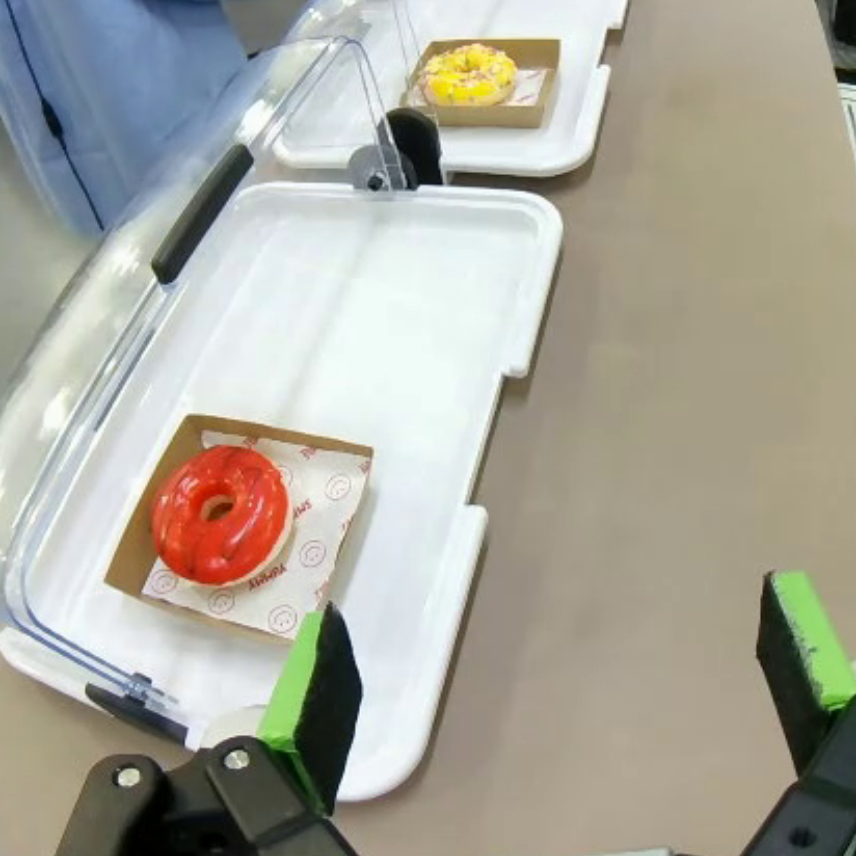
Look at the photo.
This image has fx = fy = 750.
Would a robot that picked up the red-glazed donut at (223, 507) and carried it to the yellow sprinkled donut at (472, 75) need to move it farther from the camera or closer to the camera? farther
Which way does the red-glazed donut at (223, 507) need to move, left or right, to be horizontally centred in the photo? right
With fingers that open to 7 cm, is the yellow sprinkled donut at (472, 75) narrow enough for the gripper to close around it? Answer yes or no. No.
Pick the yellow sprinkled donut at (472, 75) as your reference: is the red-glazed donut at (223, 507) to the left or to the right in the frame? left
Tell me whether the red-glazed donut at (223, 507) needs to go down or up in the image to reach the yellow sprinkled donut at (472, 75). up
